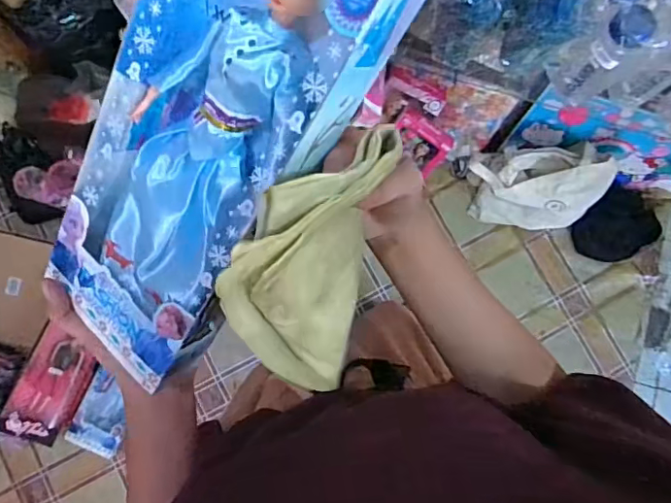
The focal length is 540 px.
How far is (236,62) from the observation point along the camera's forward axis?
10.87 inches

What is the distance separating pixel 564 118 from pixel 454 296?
1029 mm

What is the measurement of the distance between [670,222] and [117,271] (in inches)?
58.62

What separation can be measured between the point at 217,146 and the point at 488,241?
4.215 feet

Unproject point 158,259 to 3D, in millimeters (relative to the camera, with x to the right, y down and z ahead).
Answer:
(-111, 5, 336)

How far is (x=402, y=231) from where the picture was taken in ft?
1.292

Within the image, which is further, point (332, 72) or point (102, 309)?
point (102, 309)

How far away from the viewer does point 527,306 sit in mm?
1469

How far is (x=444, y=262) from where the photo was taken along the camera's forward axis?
0.404m

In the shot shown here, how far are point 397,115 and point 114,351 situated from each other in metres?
0.998

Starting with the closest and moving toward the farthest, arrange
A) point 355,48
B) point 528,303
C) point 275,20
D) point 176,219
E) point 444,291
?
point 355,48 < point 275,20 < point 176,219 < point 444,291 < point 528,303

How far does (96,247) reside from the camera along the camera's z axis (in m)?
0.359

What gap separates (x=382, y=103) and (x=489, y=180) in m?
0.334

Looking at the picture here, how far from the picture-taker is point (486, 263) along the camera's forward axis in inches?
59.45

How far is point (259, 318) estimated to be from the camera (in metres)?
0.303

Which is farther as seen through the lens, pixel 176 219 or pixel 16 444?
pixel 16 444

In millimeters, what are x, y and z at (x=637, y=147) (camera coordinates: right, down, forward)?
(709, -245, 1300)

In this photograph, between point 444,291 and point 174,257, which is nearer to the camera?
point 174,257

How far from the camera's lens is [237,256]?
0.255 meters

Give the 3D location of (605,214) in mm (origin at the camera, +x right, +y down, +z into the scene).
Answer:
(703, -97, 1439)

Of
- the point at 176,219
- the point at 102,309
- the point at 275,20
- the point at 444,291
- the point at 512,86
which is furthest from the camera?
the point at 512,86

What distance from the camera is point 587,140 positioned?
1.307 metres

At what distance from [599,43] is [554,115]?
1.580 ft
